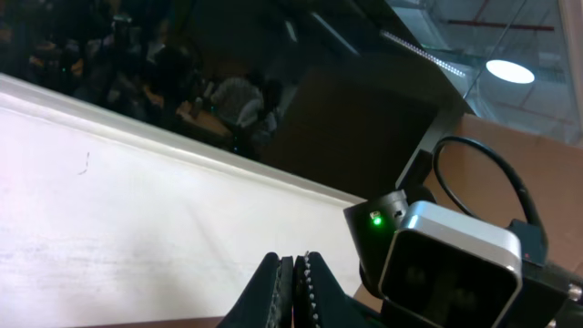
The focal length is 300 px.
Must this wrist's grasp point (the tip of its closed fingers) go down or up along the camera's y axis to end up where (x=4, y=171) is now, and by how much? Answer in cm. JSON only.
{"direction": "up", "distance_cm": 2.4}

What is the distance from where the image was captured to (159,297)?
588 millimetres

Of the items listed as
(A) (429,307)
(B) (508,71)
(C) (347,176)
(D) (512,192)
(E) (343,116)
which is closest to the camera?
(A) (429,307)

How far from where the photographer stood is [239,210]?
60.5 cm

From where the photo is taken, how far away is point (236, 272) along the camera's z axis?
677mm

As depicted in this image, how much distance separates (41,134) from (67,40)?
0.192m

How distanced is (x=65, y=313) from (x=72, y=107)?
0.354 m

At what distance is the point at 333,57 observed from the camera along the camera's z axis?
2.912 ft

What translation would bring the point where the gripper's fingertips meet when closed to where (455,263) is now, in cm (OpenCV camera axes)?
(6.1, 0.3, 1.3)

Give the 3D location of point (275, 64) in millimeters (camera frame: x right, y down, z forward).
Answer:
(-50, -276, 815)

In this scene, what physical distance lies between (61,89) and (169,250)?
321 millimetres

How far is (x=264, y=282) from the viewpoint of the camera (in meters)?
0.072

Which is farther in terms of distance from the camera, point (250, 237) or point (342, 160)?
point (342, 160)

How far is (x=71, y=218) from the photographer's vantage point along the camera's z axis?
43.8 centimetres

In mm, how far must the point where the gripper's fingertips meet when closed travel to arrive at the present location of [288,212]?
596

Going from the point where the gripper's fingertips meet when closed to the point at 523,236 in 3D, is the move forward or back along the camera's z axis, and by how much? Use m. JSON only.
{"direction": "forward", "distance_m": 0.023}

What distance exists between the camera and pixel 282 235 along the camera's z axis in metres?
0.710

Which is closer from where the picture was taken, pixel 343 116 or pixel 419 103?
pixel 343 116

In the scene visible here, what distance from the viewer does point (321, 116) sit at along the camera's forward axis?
3.135ft

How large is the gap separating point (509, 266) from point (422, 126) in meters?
1.090

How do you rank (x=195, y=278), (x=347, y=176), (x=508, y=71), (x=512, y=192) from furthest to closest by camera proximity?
(x=508, y=71) → (x=347, y=176) → (x=512, y=192) → (x=195, y=278)

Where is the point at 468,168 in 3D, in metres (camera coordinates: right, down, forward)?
(0.529, 0.011, 0.889)

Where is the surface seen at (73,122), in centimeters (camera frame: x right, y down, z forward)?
(-29.7, -5.6, 39.5)

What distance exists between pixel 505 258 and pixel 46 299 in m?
0.622

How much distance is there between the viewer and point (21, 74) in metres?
0.417

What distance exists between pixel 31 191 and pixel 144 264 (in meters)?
0.219

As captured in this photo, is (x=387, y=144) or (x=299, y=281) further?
(x=387, y=144)
